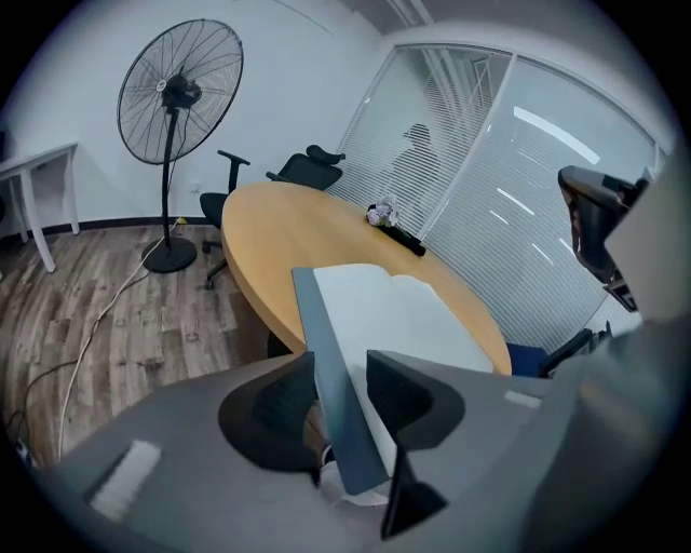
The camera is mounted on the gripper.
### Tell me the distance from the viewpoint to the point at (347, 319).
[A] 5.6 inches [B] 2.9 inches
A

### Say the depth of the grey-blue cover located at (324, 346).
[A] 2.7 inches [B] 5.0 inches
B

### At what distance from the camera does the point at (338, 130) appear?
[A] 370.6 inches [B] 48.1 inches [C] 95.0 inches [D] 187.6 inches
B

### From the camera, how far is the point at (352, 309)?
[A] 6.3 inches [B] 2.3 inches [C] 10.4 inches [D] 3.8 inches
A

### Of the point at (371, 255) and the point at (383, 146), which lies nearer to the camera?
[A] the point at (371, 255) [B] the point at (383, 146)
A

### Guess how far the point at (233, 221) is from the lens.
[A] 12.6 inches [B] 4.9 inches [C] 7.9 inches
C

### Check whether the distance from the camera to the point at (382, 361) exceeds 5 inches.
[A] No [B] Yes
A

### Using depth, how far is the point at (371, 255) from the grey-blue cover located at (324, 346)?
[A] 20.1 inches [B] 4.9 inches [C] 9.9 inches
C

